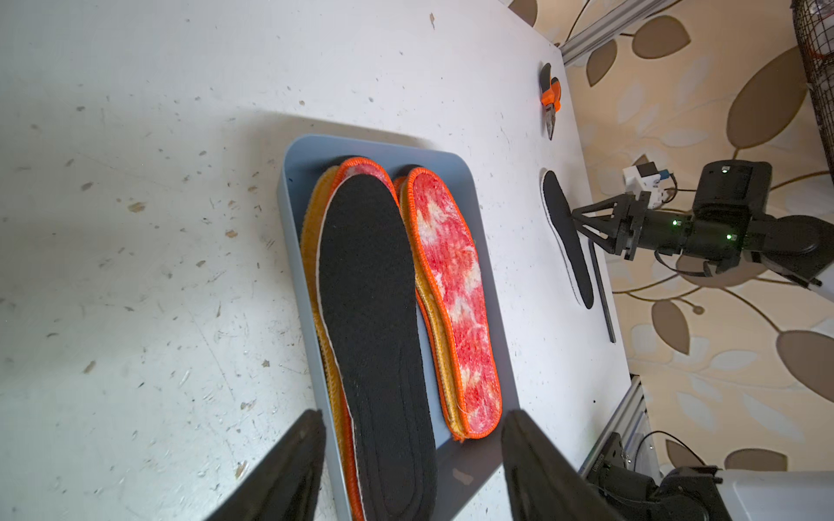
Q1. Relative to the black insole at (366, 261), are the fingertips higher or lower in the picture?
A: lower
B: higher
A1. A

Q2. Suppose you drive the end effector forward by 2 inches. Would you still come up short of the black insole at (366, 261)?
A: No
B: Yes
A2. B

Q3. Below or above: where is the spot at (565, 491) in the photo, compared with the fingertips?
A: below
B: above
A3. A

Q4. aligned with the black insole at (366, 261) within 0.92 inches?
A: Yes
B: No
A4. B

